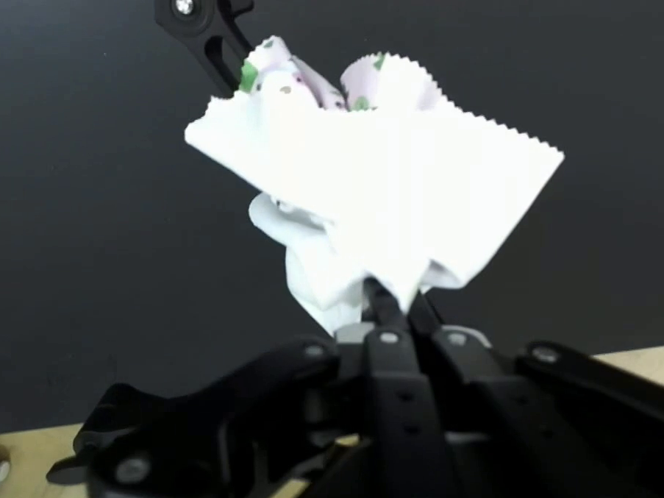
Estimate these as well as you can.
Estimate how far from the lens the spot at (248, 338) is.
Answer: 519 mm
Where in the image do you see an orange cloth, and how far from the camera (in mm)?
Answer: Not found
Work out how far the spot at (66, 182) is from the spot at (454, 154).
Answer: 419 mm
